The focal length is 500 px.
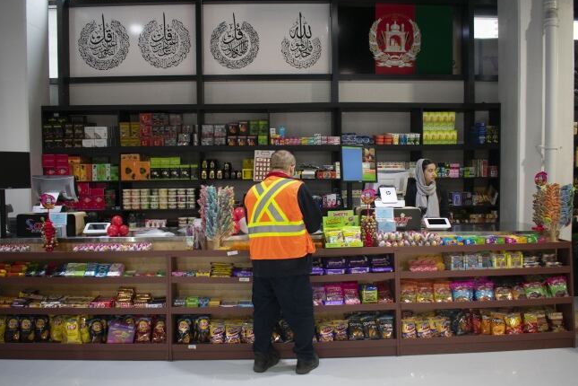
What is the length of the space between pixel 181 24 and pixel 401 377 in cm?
600

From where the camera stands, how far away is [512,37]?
682 centimetres

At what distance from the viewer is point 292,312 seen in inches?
145

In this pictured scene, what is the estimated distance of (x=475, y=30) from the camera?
7675mm

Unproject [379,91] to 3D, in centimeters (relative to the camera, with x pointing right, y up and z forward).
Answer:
(136, 152, 751)

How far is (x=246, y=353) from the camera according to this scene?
3.99 metres

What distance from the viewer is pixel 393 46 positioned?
7506 mm

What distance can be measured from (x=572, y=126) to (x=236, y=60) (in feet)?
15.4

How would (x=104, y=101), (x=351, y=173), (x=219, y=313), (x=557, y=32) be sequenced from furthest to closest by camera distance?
(x=104, y=101) → (x=557, y=32) → (x=351, y=173) → (x=219, y=313)

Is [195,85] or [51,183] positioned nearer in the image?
[51,183]

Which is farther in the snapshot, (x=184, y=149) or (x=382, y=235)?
(x=184, y=149)

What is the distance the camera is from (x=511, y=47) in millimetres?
6844

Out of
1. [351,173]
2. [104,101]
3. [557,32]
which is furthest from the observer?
[104,101]

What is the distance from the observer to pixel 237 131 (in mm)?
7035

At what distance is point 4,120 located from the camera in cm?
683

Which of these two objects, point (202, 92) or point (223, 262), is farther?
point (202, 92)

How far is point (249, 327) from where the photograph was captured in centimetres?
403

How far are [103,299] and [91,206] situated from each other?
3.21 meters

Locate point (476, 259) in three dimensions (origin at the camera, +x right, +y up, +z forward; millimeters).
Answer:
(1590, -567, 4209)

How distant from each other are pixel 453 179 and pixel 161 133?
4338 millimetres

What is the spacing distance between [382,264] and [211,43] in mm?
4786

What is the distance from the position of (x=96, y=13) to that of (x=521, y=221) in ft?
22.4

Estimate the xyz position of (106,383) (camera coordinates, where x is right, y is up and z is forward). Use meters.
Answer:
(-1.31, -1.37, 3.53)
